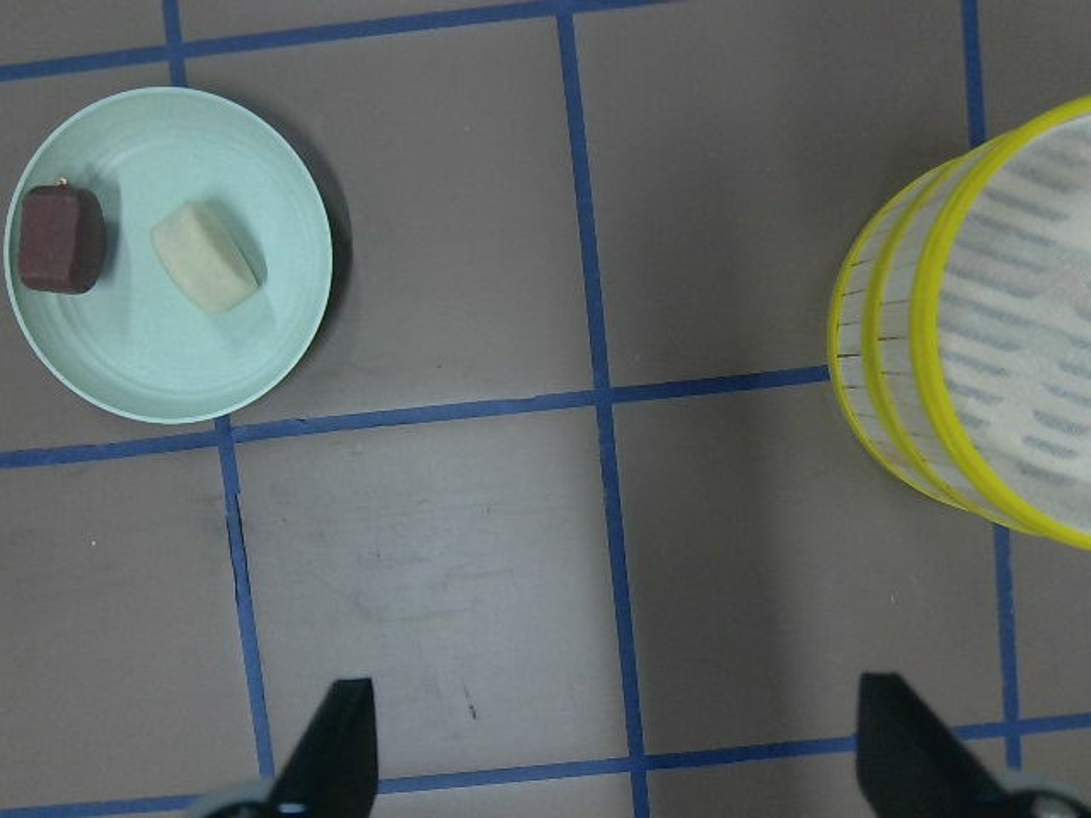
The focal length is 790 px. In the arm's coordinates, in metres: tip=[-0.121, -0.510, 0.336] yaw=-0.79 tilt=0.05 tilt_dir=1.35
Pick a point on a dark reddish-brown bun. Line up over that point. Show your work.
Dark reddish-brown bun: at (60, 241)
Where the gripper would land: (586, 470)
Offset right in the picture: about -0.302 m
Offset up in the picture: about 0.141 m
Picture right, in the arm's axes = (cos(yaw), sin(yaw)) = (cos(-0.79), sin(-0.79)) = (0.704, -0.710)
Picture up, in the arm's axes = (-sin(yaw), cos(yaw)) = (0.710, 0.704)
Move = offset right * picture right + offset up * picture up = -0.302 * (0.704, -0.710) + 0.141 * (0.710, 0.704) = (-0.112, 0.314) m
New position = tip + move = (-0.121, -0.510) + (-0.112, 0.314) = (-0.233, -0.196) m
Distance to move = sqrt((-0.112)^2 + 0.314^2) = 0.333 m
Lined up before the move (within 0.02 m)? 0.333 >= 0.02, so no
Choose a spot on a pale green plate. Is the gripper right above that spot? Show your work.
Pale green plate: at (171, 368)
Where the gripper would land: (586, 470)
Offset right in the picture: about -0.260 m
Offset up in the picture: about 0.067 m
Picture right, in the arm's axes = (cos(yaw), sin(yaw)) = (cos(-0.79), sin(-0.79)) = (0.704, -0.710)
Picture up, in the arm's axes = (-sin(yaw), cos(yaw)) = (0.710, 0.704)
Move = offset right * picture right + offset up * picture up = -0.260 * (0.704, -0.710) + 0.067 * (0.710, 0.704) = (-0.135, 0.232) m
New position = tip + move = (-0.121, -0.510) + (-0.135, 0.232) = (-0.256, -0.278) m
Distance to move = sqrt((-0.135)^2 + 0.232^2) = 0.268 m
Lined up (within 0.02 m)? 0.268 >= 0.02, so no
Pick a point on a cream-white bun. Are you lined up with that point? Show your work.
Cream-white bun: at (205, 261)
Where the gripper would land: (586, 470)
Offset right in the picture: about -0.219 m
Offset up in the picture: about 0.128 m
Picture right, in the arm's axes = (cos(yaw), sin(yaw)) = (cos(-0.79), sin(-0.79)) = (0.704, -0.710)
Picture up, in the arm's axes = (-sin(yaw), cos(yaw)) = (0.710, 0.704)
Move = offset right * picture right + offset up * picture up = -0.219 * (0.704, -0.710) + 0.128 * (0.710, 0.704) = (-0.063, 0.246) m
New position = tip + move = (-0.121, -0.510) + (-0.063, 0.246) = (-0.184, -0.264) m
Distance to move = sqrt((-0.063)^2 + 0.246^2) = 0.254 m
Lined up (within 0.02 m)? 0.254 >= 0.02, so no
